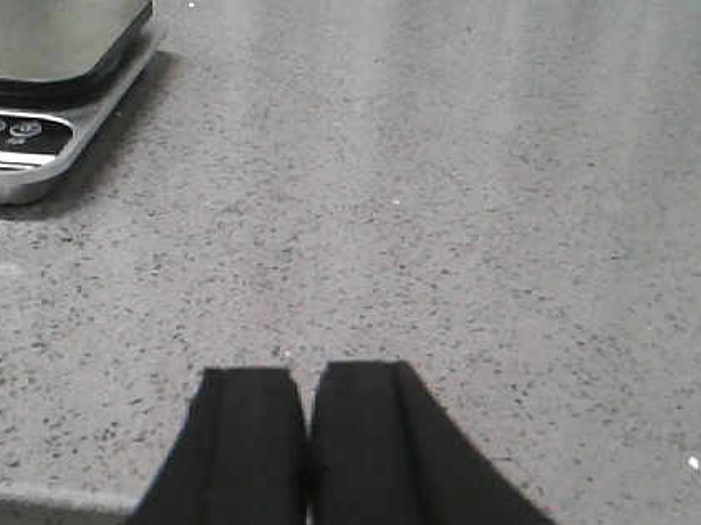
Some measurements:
Prompt: is pixel (37, 143) more distant from the lens than pixel (512, 345)
Response: yep

Prompt: What's the camera's distance to pixel (116, 91)? Roughly is fine.
Response: 36 centimeters

Prompt: How much distance separates the camera from pixel (297, 492)? Roughly is fine.
Response: 8 centimeters

Prompt: Looking at this photo, would you say pixel (691, 77) is nearer to the camera than pixel (244, 499)?
Response: nope

Prompt: Please verify whether the lens is less than 71 centimeters from pixel (83, 141).
Response: yep

